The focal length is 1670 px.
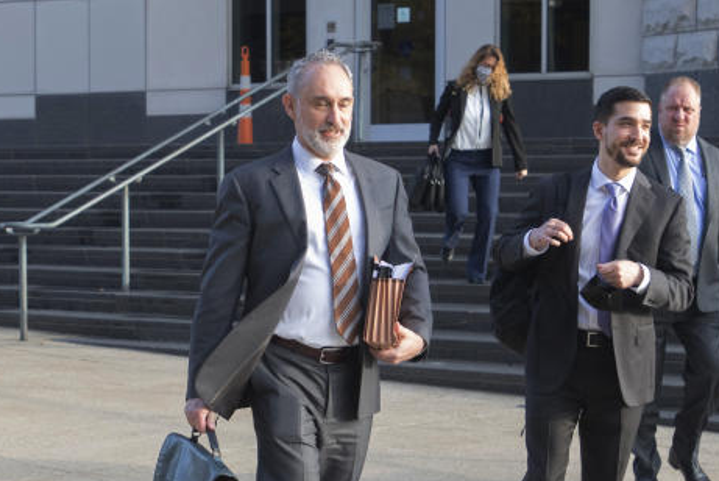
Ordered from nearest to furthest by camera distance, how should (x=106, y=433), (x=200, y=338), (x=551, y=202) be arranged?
1. (x=200, y=338)
2. (x=551, y=202)
3. (x=106, y=433)

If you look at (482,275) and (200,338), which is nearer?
(200,338)

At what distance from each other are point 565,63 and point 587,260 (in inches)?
553

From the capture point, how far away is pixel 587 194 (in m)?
5.65

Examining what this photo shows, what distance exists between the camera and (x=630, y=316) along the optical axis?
18.1 feet

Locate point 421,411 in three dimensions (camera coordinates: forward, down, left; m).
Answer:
(10.70, 1.09, -0.40)

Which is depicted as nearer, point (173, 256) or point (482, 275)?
point (482, 275)

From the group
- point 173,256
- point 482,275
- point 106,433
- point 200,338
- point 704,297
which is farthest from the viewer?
point 173,256

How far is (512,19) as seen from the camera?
19758 mm

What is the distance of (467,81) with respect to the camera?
43.2 ft

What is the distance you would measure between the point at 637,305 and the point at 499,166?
25.8ft

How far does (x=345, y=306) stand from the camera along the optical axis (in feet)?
15.9

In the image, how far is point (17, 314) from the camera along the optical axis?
15204mm

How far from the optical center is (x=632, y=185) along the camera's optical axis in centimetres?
562

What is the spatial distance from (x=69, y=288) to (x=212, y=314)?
1109 centimetres

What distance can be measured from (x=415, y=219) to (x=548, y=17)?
4.99m

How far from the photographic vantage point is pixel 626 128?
554 cm

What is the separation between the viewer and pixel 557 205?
567 centimetres

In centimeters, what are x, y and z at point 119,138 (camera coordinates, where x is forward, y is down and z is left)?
(2266, -138, 325)

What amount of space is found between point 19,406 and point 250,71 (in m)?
11.7

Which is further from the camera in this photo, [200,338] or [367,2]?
[367,2]

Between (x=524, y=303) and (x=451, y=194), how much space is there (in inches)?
302

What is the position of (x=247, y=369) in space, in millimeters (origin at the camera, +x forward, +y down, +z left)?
(4732, 365, 319)
